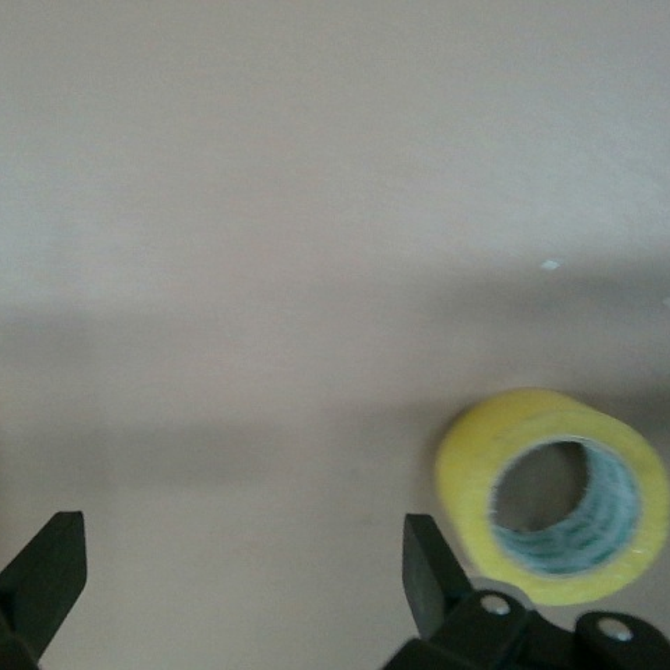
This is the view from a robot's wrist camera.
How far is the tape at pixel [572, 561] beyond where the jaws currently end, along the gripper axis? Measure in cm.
12.1 cm
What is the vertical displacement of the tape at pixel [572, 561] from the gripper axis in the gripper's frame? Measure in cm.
Down 6.8 cm
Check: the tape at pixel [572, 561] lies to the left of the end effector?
No
